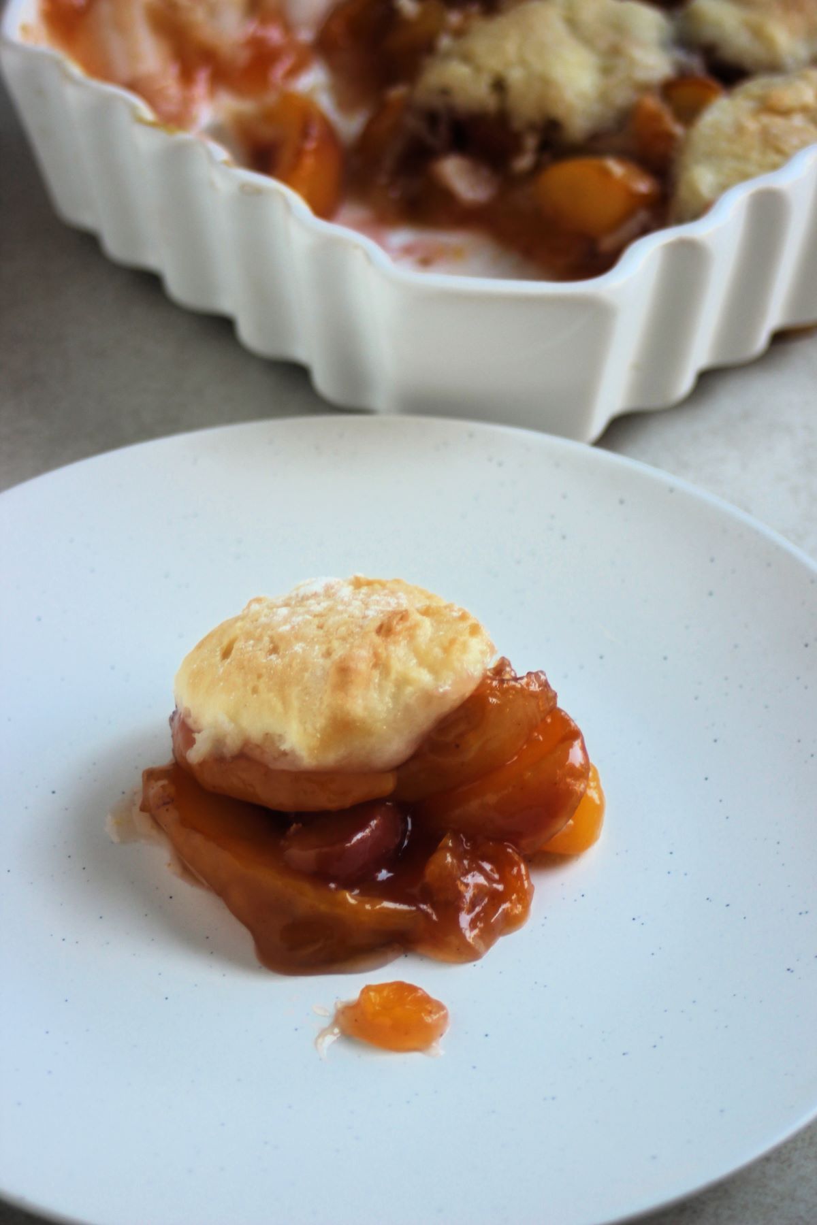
[INFO] the cooked peach slice @ [269, 883] maximum length: 7 centimetres
[INFO] the cobbler portion on plate @ [365, 778] est. width: 10 centimetres
[INFO] max dimension of the red-tinged fruit piece @ [344, 842]: 3 centimetres
[INFO] the baked biscuit crust @ [332, 676] tip-to-tip length: 7 centimetres
[INFO] closest to lens, the red-tinged fruit piece @ [344, 842] or the small piece of peach @ [594, 194]: the red-tinged fruit piece
